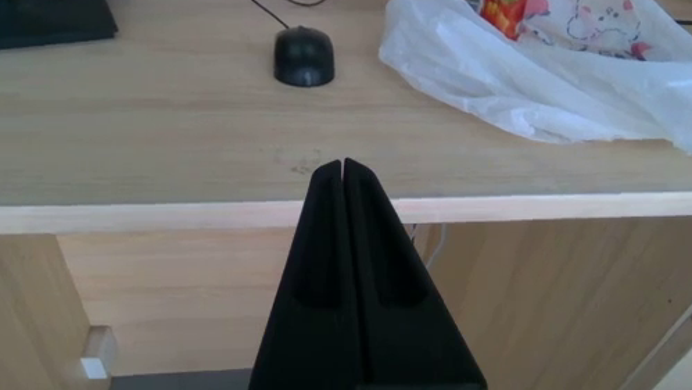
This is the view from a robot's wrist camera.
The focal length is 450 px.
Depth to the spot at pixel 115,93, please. 33.1 centimeters.
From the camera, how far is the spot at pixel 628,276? 46.2 centimeters.
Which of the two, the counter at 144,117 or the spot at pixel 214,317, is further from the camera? The spot at pixel 214,317.
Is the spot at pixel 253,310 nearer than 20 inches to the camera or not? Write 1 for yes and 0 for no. 0
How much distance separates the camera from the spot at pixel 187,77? 36.5 centimeters.
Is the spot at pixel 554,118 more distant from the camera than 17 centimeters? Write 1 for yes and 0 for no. 1
